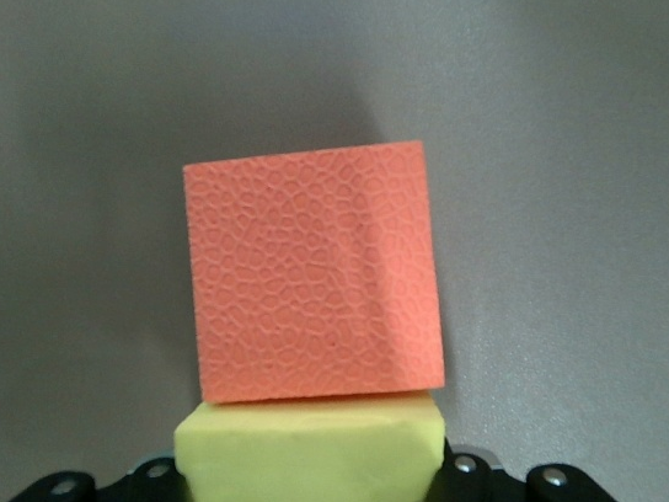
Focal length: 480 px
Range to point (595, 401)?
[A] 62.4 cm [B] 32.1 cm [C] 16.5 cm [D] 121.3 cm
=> [C] 16.5 cm
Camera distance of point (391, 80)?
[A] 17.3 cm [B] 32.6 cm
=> [A] 17.3 cm
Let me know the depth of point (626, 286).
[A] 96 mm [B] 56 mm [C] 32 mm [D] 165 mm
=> [D] 165 mm
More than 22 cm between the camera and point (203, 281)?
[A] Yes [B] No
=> [B] No
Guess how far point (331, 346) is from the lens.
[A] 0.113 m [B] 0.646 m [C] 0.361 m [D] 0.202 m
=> [A] 0.113 m
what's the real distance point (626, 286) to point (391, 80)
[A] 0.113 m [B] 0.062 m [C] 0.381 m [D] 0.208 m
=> [A] 0.113 m
